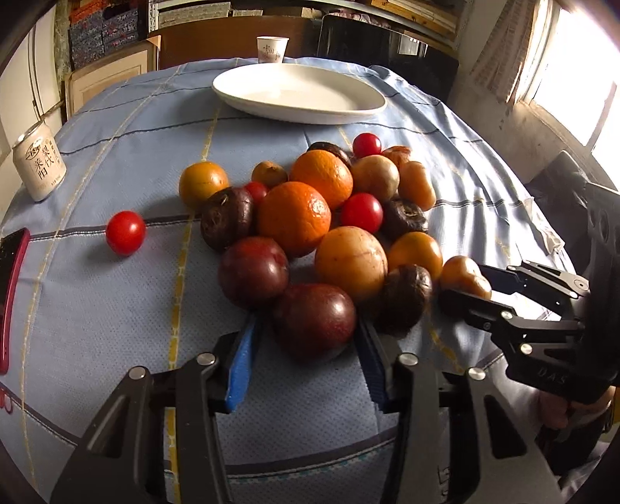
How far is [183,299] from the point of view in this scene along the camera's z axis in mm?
127

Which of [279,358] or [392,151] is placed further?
[392,151]

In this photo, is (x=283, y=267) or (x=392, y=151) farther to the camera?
(x=392, y=151)

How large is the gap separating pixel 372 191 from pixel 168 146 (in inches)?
8.53

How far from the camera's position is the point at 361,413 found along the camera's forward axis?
0.313 feet

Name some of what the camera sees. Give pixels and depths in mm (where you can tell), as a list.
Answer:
- drink can [39, 163]
- lone tomato [125, 232]: 122 mm
- paper cup [272, 48]
- white plate [298, 92]: 324 mm
- dark purple fruit [315, 319]: 96 mm
- red-cased phone [12, 287]

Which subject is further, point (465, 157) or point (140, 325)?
point (465, 157)

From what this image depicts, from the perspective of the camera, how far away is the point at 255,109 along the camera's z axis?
223 millimetres

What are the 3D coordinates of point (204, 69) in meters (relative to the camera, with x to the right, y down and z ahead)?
(-0.248, -0.451, 0.404)

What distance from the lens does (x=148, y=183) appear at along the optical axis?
0.176 meters

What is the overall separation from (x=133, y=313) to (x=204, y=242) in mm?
69

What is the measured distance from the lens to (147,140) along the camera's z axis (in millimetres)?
214

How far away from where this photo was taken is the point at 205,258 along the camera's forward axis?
14.5 centimetres

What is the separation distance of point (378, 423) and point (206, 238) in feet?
0.467

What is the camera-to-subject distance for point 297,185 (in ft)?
0.447

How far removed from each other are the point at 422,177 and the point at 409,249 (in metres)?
0.082

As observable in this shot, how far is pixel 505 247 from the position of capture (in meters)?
0.199

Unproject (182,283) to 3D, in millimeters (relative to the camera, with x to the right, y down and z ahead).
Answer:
(-76, 17, 132)
